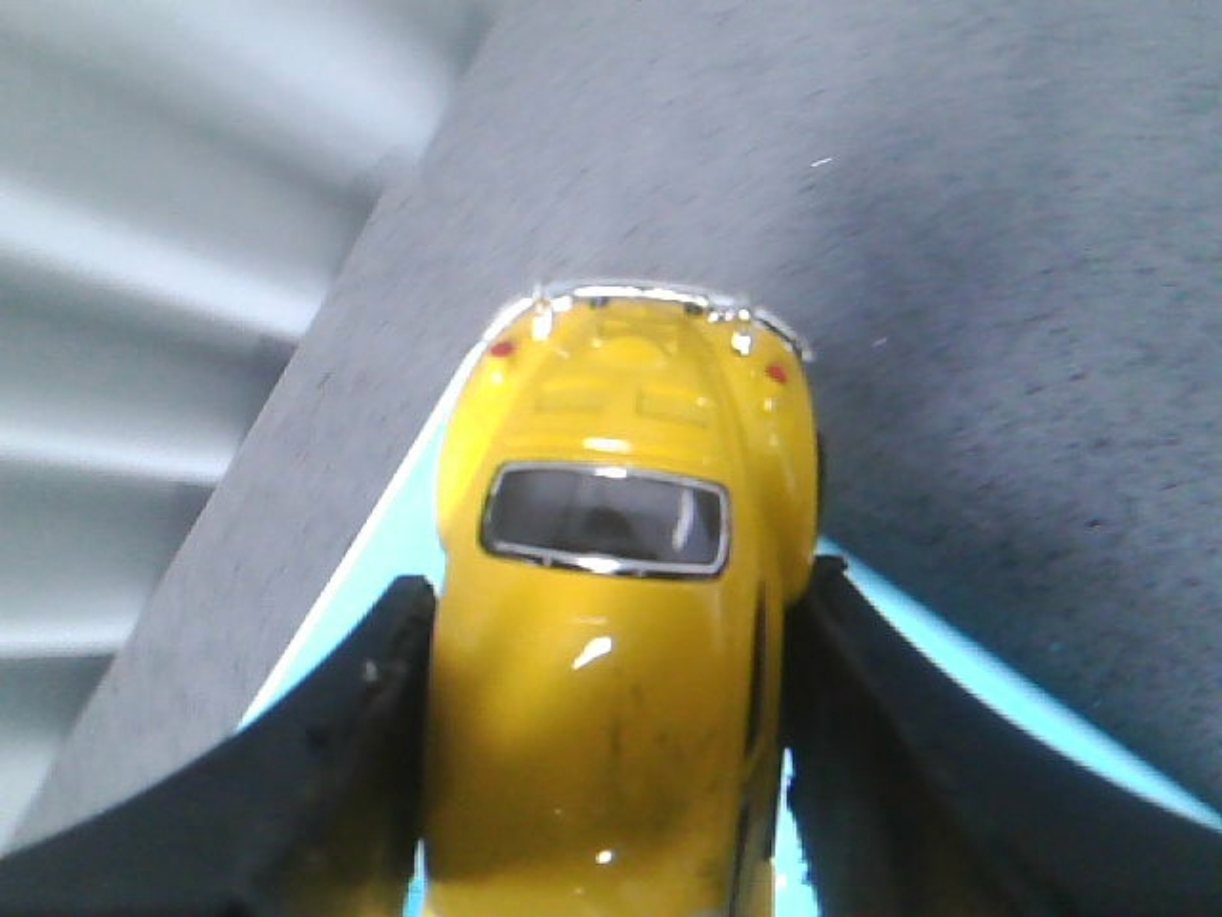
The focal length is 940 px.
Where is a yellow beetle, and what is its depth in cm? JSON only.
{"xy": [611, 633], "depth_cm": 9.1}
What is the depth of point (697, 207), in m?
0.39
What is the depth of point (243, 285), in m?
0.47
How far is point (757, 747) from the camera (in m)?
0.10
